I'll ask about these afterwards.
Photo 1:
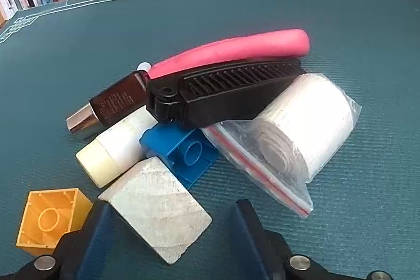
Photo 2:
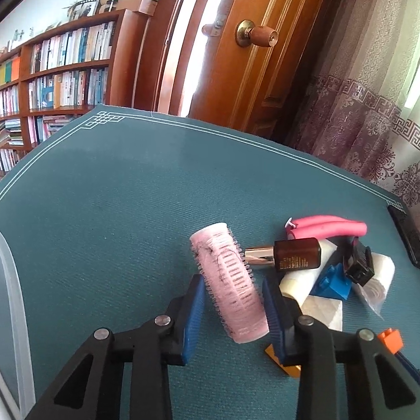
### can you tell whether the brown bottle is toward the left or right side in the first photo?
left

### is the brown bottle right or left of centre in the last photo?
right

